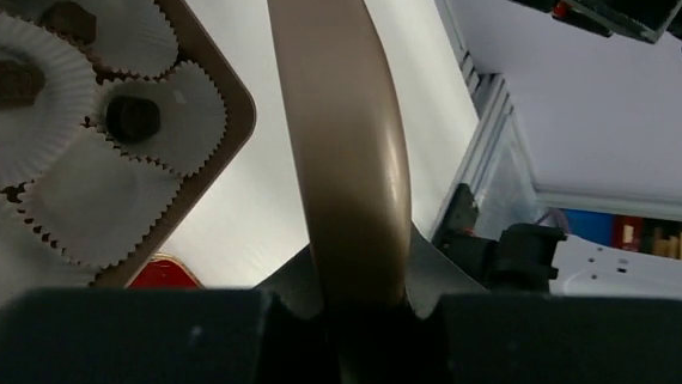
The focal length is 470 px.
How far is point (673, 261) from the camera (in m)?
0.45
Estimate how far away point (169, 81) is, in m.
0.28
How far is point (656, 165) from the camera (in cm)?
74.7
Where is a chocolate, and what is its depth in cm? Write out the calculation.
Position in the image: (19, 81)
Edges: (19, 62), (19, 107)
Size in pixels = 107 - 62 = 45 px
Real size ~ 2.1 cm
Distance = focal length * real size / size in pixels = 470 * 2.1 / 45 = 21.9 cm
